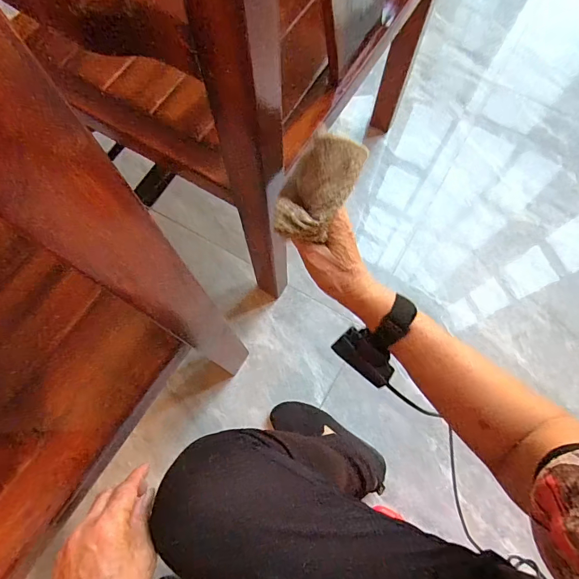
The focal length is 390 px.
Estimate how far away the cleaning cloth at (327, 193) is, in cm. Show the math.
Edge pixels: (343, 136), (292, 238)
Physical size ≈ 11.3 cm
Size in the image = √((343 - 292)² + (238 - 136)²) = 114 px
Depth = focal length · physical size / size in the image = 390 · 11.3 / 114 = 38.7 cm
